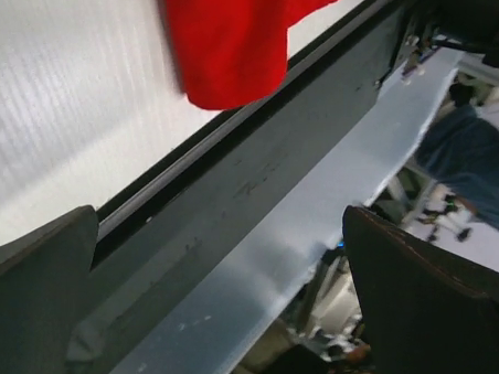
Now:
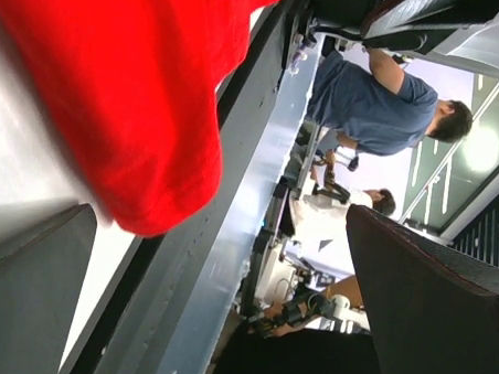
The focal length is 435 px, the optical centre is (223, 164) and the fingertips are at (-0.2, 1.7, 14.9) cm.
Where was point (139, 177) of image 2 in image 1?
[210, 39]
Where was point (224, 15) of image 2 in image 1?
out of view
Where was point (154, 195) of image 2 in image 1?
[220, 66]
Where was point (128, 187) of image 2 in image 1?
[199, 44]
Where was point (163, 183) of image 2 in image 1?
[230, 62]
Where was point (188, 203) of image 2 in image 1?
[248, 88]
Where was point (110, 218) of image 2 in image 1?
[182, 89]
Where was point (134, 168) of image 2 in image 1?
[206, 27]
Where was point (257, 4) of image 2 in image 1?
out of view
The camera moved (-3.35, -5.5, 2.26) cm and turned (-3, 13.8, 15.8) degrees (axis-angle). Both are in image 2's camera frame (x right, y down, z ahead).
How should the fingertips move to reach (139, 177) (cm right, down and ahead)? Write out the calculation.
Match in image 1: (210, 39)
Lens distortion: small
With the camera's turn undone = (210, 39) rotated by (3, -13.8, -15.8) degrees = (63, 31)
Disparity in y = 31 − 177 = -146 px
Pixels from centre = 31 − 164 = -133 px
Depth = (focal length × move down − pixels from centre × move ahead) ÷ disparity = (435 × (-5.5) − (-133) × 2.26) ÷ (-146) = (-2392.5 − (-300.58)) ÷ (-146) = -2091.92 ÷ (-146) = 14.3 cm
Right of the camera = (x − centre x) × depth ÷ focal length = (139 − 223) × 14.3 ÷ 435 = -2.8 cm
Down from the camera = (y − centre y) × depth ÷ focal length = (177 − 164) × 14.3 ÷ 435 = 0.4 cm
From the fingertips = (right, down, depth) − fingertips = (-2.8, 0.4, 14.3) − (-0.2, 1.7, 14.9) = (-2.6, -1.3, -0.6) cm
Would closing now pinch that exact spot? maybe
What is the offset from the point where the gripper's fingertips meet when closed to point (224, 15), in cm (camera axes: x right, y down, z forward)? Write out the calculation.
Match in image 1: out of view, so can't triangulate
Depth ≈ 17.6 cm
Right of the camera = (x − centre x) × depth ÷ focal length = (224 − 223) × 17.6 ÷ 435 = 0.0 cm
Down from the camera = (y − centre y) × depth ÷ focal length = (15 − 164) × 17.6 ÷ 435 = -6.0 cm
From the fingertips = (right, down, depth) − fingertips = (0.0, -6.0, 17.6) − (-0.2, 1.7, 14.9) = (0.2, -7.7, 2.7) cm
Would closing now pinch that exact spot? no
